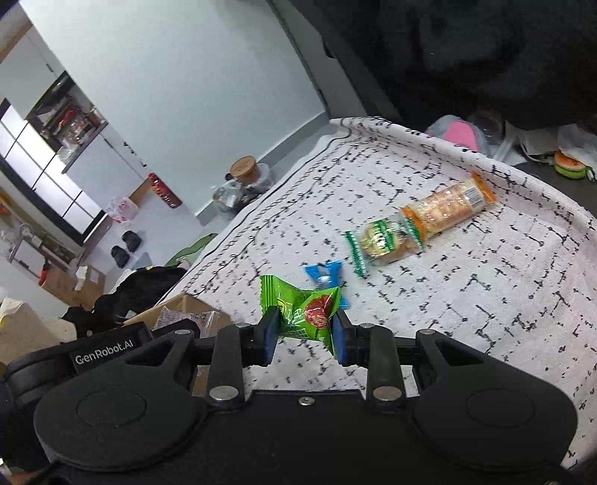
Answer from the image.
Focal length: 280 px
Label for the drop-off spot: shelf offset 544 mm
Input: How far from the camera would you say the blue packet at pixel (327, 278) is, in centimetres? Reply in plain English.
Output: I'd estimate 30.6 centimeters.
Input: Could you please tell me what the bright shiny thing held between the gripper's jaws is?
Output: It is a small green snack packet with a red picture on it.
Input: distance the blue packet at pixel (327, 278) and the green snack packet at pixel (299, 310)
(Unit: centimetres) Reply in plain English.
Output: Somewhere around 17.6 centimeters.
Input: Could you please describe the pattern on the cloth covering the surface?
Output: The cloth is white with small, dark, twig-like marks scattered across it.
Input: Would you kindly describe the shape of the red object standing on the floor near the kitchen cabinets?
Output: Roughly cylindrical
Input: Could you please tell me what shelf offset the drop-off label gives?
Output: The label gives a shelf offset of 544 mm.
